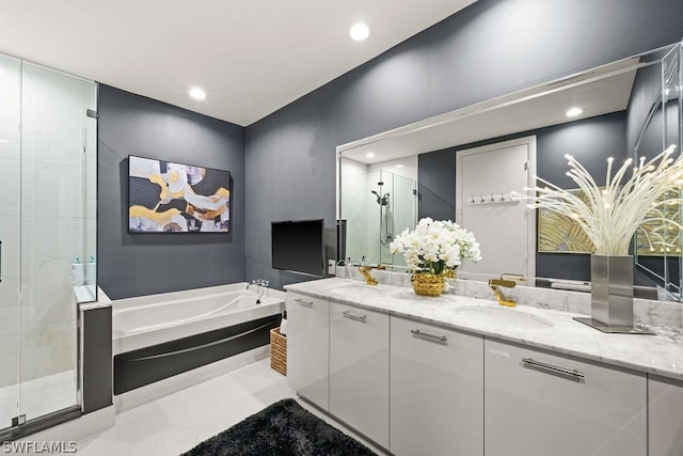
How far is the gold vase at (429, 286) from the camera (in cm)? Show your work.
Edges: (411, 284), (444, 284)
Physical size ≈ 21.6 cm
Size in pixels = 444 − 411 = 33 px
Focal length ≈ 280 px
Distance = focal length × physical size / size in pixels = 280 × 21.6 / 33 = 183.3 cm
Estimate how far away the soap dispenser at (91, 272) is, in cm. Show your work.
Edges: (91, 255), (90, 285)
Physical size ≈ 24.7 cm
Size in pixels = √((91 − 90)² + (285 − 255)²) = 30 px
Distance = focal length × physical size / size in pixels = 280 × 24.7 / 30 = 230.5 cm
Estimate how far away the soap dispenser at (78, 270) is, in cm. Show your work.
Edges: (77, 256), (78, 285)
Physical size ≈ 26.2 cm
Size in pixels = √((78 − 77)² + (285 − 256)²) = 29 px
Distance = focal length × physical size / size in pixels = 280 × 26.2 / 29 = 253.0 cm
